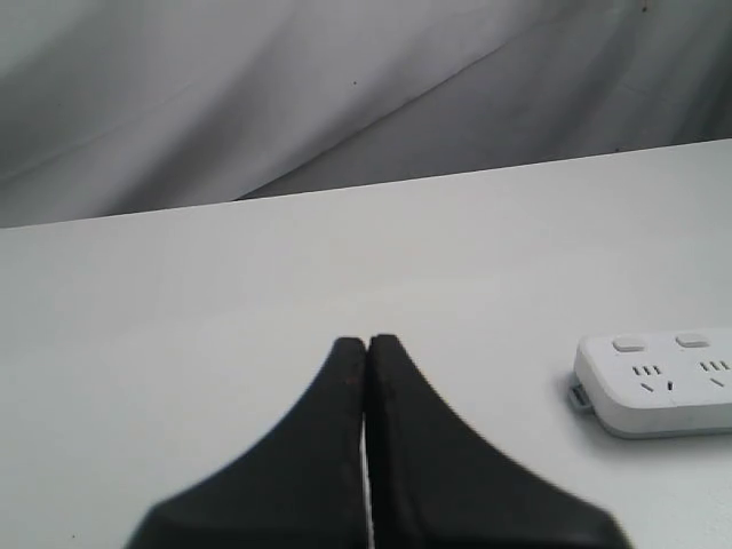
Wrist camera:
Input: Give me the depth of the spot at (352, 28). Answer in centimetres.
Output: 88.1
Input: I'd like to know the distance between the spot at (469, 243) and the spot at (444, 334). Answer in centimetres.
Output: 15.1
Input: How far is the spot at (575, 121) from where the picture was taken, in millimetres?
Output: 1078
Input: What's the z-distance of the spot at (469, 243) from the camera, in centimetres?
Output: 56.5
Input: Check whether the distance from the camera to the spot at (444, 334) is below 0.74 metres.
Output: Yes
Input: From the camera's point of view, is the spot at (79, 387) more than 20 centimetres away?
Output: Yes
